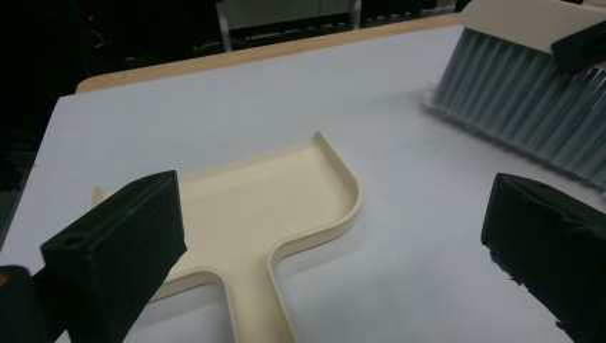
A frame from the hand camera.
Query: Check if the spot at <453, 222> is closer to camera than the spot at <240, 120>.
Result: Yes
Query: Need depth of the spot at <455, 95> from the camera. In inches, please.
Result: 10.6 inches
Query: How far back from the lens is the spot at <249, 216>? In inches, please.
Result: 8.5 inches
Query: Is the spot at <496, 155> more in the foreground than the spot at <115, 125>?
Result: Yes
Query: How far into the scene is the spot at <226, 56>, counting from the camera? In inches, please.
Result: 18.2 inches
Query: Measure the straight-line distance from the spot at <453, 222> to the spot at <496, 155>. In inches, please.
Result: 3.5 inches
